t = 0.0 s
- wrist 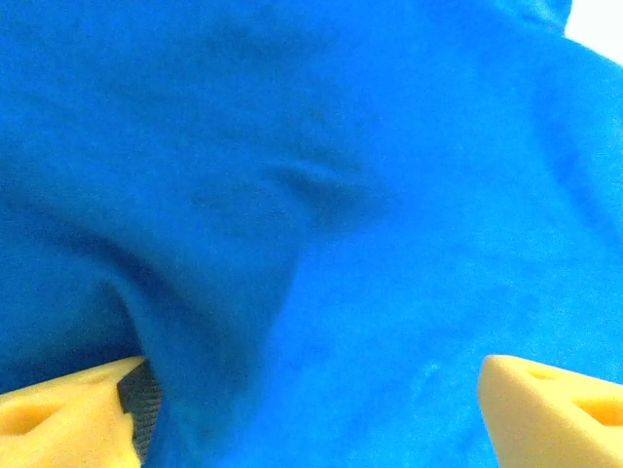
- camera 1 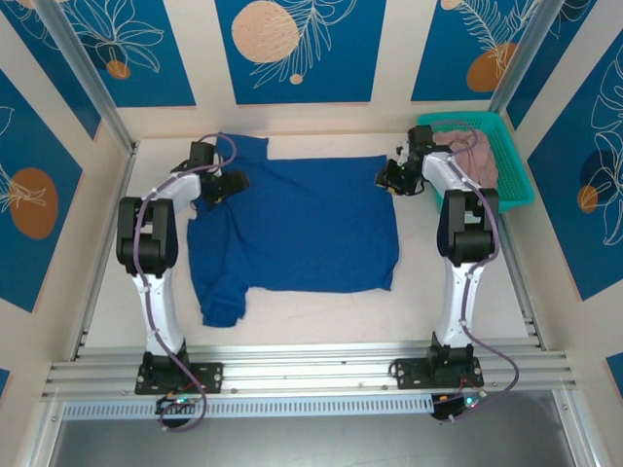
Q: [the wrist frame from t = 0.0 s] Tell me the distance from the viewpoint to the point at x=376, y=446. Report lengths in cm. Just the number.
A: 13.2
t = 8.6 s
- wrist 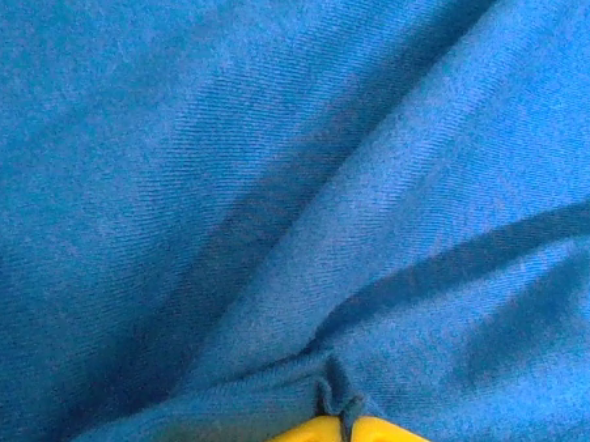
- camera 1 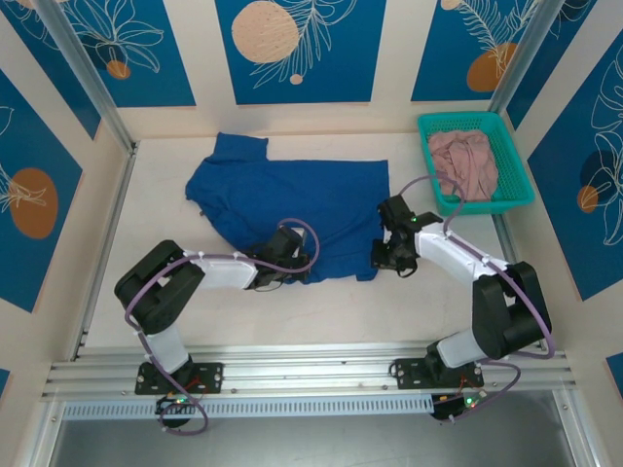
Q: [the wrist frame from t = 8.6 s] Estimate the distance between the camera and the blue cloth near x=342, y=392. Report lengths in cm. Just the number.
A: 9.8
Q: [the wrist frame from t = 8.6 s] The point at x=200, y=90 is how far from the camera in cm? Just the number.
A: 10.4
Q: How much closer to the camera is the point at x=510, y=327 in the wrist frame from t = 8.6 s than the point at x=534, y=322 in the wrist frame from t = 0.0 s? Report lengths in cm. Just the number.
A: 5.1
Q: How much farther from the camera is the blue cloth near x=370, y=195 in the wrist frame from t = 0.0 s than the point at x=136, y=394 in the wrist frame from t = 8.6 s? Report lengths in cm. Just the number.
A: 3.0
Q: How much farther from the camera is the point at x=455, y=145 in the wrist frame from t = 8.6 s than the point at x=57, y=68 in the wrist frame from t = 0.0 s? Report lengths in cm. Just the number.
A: 2.4
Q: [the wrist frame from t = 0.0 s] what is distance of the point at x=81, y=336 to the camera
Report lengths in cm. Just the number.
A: 9.4
